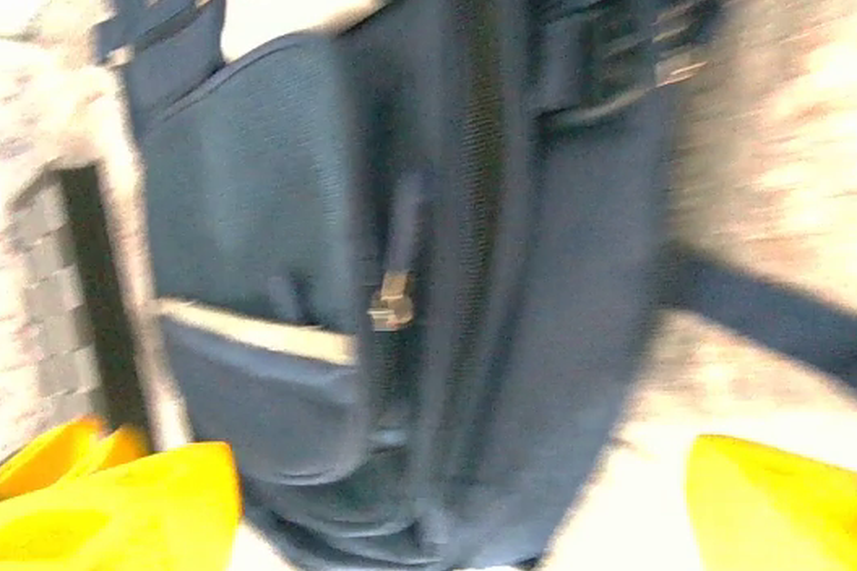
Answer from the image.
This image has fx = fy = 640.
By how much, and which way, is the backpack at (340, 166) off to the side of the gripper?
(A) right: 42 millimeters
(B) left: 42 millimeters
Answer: B
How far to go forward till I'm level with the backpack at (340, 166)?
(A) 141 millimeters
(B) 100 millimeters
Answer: A
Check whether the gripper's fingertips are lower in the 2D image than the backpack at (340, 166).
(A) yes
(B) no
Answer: A
